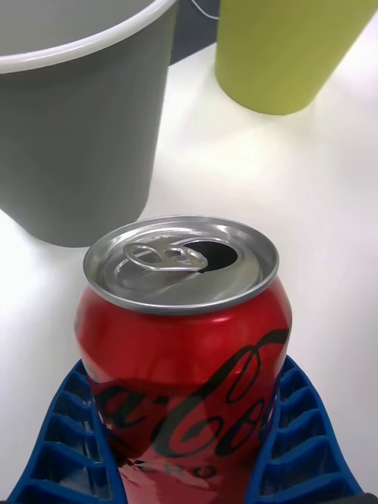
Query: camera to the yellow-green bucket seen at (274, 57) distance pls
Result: 13.9 in
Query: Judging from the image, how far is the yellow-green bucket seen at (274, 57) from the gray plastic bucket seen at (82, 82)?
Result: 11.8 in
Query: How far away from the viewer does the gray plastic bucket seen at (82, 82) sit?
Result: 5.5 in
